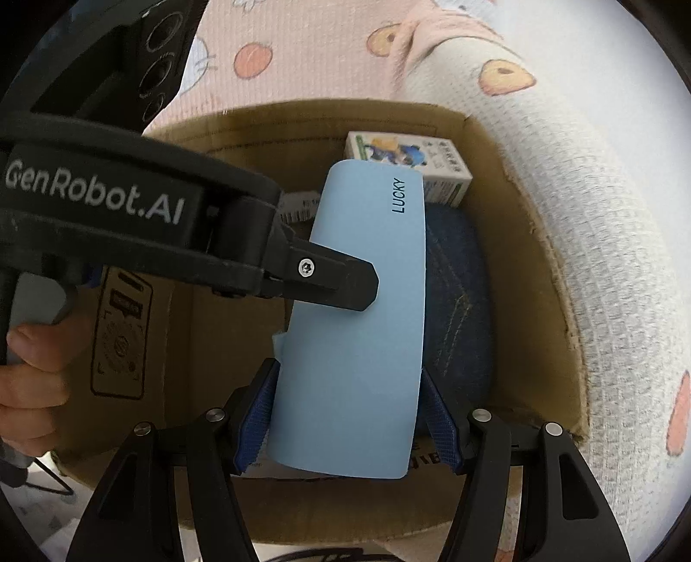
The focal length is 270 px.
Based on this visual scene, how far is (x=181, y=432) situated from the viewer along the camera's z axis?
66 millimetres

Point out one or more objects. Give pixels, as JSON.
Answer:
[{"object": "open cardboard box", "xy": [540, 276]}]
